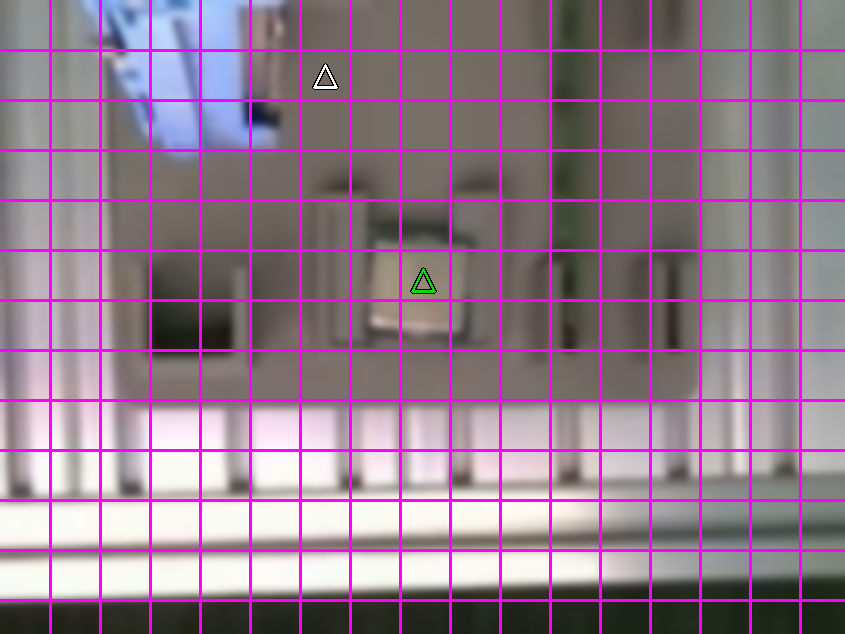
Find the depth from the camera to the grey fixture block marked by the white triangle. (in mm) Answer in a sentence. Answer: The range from the camera to the grey fixture block marked by the white triangle is 473 millimeters.
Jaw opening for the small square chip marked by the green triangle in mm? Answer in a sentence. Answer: Measured across, the small square chip marked by the green triangle comes to 34 millimeters.
